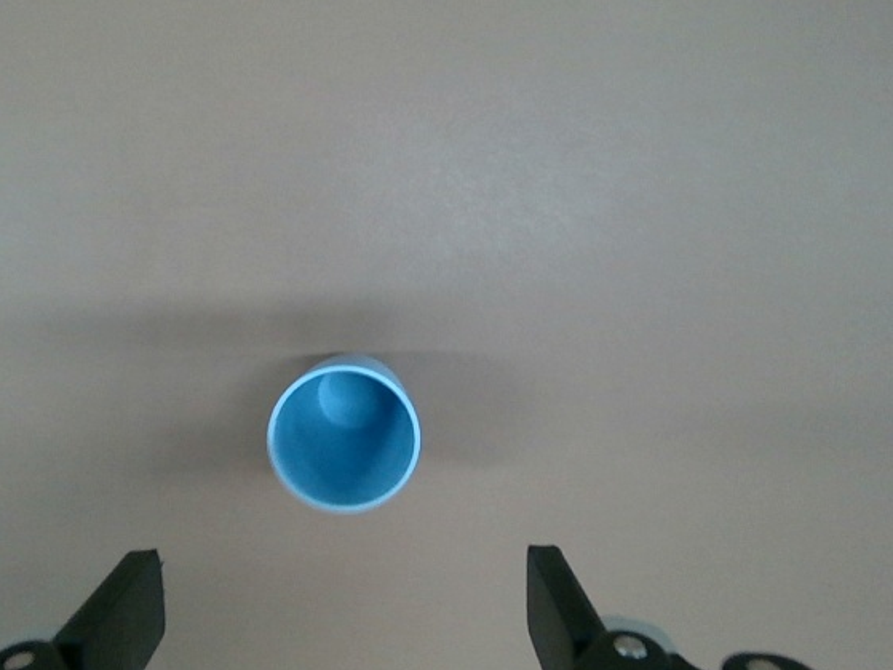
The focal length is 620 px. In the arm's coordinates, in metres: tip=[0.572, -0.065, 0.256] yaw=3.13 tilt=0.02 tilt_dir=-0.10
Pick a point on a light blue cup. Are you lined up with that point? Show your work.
Light blue cup: pixel (344, 427)
Going straight down, the gripper lands at: (373, 380)
Offset right in the image ≈ -0.020 m
Offset up in the image ≈ -0.032 m
Image right, in the arm's axes = (cos(yaw), sin(yaw)) = (cos(3.13), sin(3.13)) = (-1.000, 0.012)
Image up, in the arm's axes = (-sin(yaw), cos(yaw)) = (-0.012, -1.000)
Move = offset right × image right + offset up × image up = -0.020 × (-1.000, 0.012) + (-0.032) × (-0.012, -1.000) = (0.020, 0.032) m
Goal = tip + move = (0.572, -0.065) + (0.020, 0.032) = (0.592, -0.033) m
Distance to move = √(0.020² + 0.032²) = 0.038 m
Lined up (within 0.02 m)? 0.038 ≥ 0.02, so no
